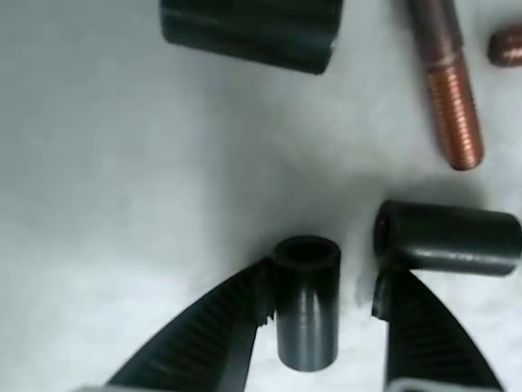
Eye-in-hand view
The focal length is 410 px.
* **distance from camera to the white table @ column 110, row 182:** 9.7 cm.
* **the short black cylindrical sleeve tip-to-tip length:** 3.7 cm.
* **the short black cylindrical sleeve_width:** 1.6 cm.
